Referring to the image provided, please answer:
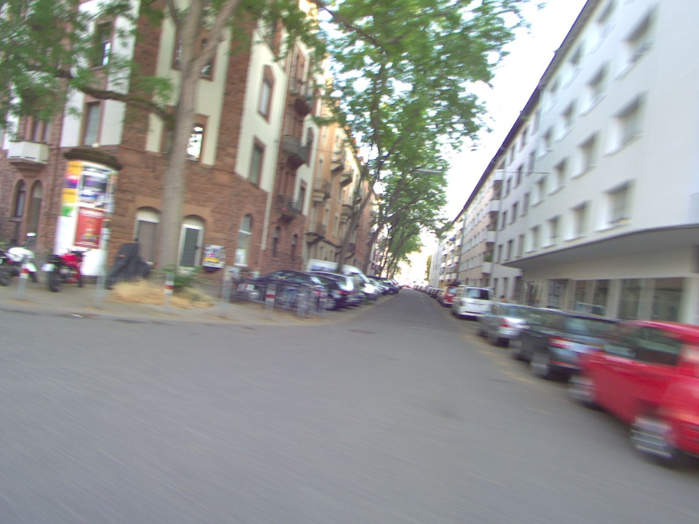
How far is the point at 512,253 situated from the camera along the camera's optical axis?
31.5 meters

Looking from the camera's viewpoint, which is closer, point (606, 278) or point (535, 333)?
point (535, 333)

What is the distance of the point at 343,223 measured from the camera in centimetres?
5026

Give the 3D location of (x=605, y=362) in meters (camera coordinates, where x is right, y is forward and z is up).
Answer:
(3.76, 6.34, -1.42)

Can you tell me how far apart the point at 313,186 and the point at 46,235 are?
63.7ft

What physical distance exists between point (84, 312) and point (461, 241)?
66.8m

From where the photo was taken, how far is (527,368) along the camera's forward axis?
10.3m

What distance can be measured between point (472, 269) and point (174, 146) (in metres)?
46.0

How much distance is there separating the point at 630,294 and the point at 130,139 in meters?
20.5

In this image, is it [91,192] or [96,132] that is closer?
[91,192]

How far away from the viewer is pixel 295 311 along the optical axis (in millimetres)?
15795

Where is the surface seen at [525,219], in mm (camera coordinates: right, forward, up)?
(11701, 28879, 2723)

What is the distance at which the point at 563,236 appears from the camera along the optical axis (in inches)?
784

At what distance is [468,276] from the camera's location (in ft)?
185

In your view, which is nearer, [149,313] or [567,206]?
[149,313]

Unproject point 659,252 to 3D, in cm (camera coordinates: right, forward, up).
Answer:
(863, 1210, 26)

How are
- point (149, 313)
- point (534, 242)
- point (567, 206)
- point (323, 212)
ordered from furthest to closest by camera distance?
1. point (323, 212)
2. point (534, 242)
3. point (567, 206)
4. point (149, 313)

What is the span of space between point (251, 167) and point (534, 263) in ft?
50.6

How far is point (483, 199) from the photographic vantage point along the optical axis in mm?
51876

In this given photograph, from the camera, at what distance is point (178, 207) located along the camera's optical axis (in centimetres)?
1308

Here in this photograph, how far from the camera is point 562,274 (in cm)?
1992

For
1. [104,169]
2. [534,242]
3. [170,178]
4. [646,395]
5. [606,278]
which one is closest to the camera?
[646,395]

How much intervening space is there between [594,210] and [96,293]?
1748 cm
